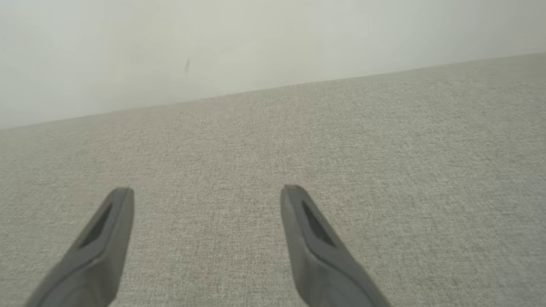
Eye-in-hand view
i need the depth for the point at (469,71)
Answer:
37.1 cm
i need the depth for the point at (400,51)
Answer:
54.6 cm
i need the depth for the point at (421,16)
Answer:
52.5 cm
